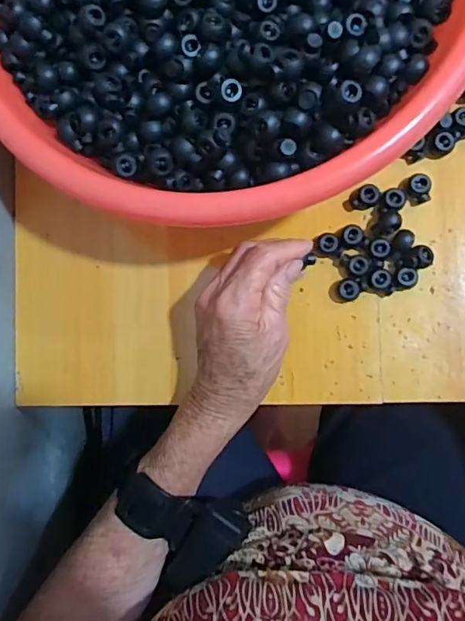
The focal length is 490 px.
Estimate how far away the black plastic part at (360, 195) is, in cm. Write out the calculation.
Endpoints: (344, 204), (381, 192)
Physical size ~ 3.1 cm
Size in the image = sqrt((381 - 344)**2 + (204 - 192)**2) = 39 px
Distance from the camera = focal length * physical size / size in the image = 490 * 3.1 / 39 = 38.9 cm
